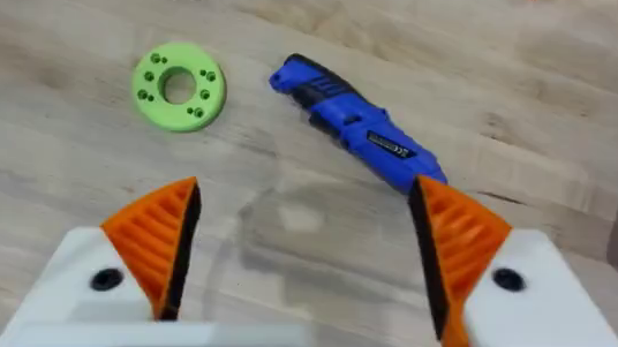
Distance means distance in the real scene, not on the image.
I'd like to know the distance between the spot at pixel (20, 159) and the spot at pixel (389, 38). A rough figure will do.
16 inches

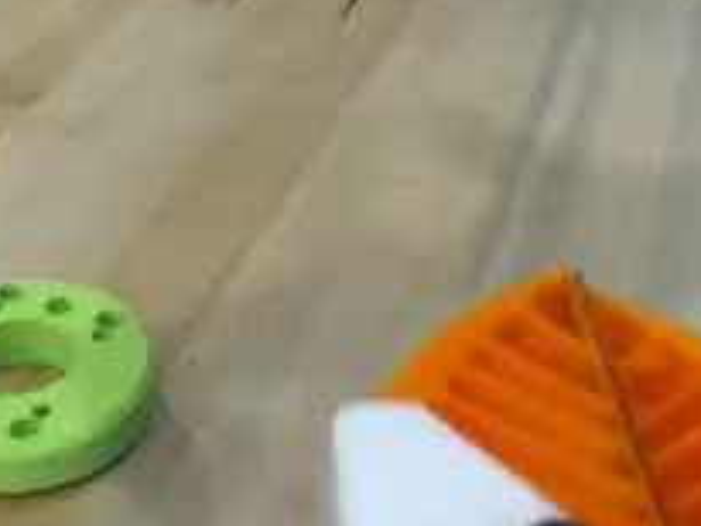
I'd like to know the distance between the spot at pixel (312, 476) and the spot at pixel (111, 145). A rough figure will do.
9 inches

